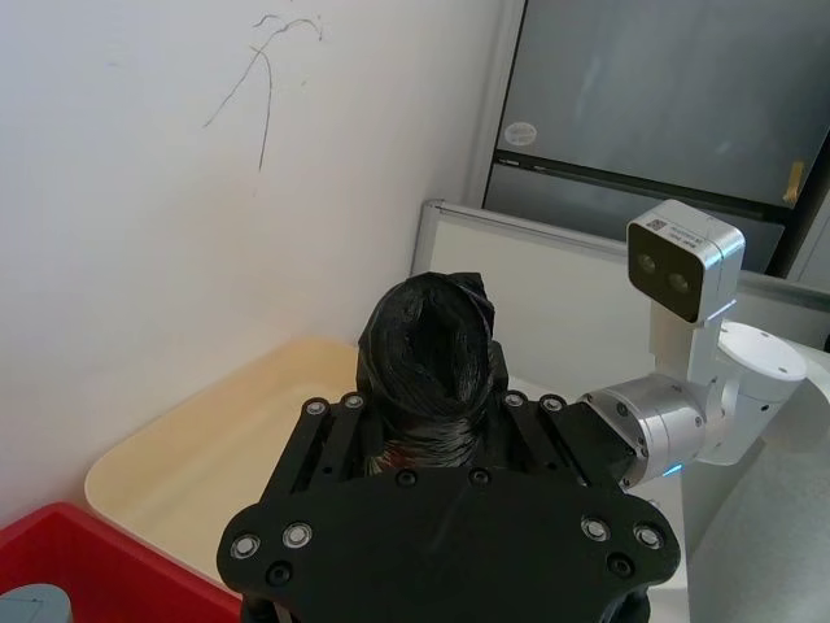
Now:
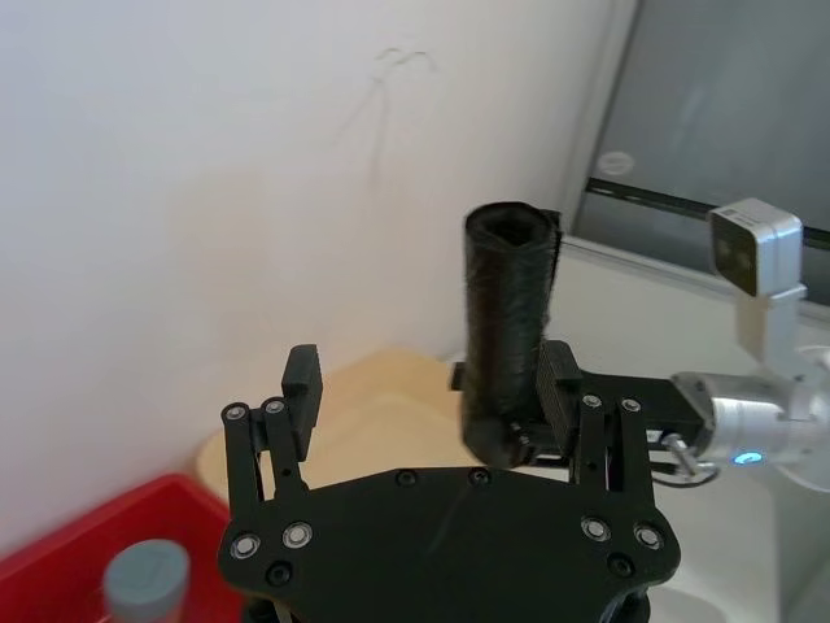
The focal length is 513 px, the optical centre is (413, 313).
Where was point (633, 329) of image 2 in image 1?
[546, 297]
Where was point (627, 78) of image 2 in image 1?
[526, 48]
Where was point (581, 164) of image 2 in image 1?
[487, 137]
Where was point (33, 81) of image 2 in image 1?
out of view
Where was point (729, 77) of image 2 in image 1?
[621, 47]
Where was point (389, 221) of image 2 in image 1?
[287, 204]
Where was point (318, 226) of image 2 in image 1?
[204, 214]
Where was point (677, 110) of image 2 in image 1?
[576, 80]
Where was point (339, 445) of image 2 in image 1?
[253, 445]
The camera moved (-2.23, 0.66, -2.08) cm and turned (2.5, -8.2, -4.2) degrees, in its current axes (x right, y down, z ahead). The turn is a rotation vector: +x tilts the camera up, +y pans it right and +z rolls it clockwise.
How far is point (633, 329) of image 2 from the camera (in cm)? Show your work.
Match in image 1: (546, 297)
Lens distortion: small
With the camera's turn undone = (546, 297) rotated by (-2.5, 8.2, 4.2) degrees = (628, 332)
Shift in x = 628 - 633 = -5 px, too small to triangulate
Depth by eye ~ 94.7 cm
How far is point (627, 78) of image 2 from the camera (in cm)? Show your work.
Match in image 1: (526, 48)
Lens distortion: small
With the camera's turn undone = (526, 48) rotated by (-2.5, 8.2, 4.2) degrees = (622, 76)
Shift in x = 622 - 627 = -5 px, too small to triangulate
Depth by eye ~ 111.8 cm
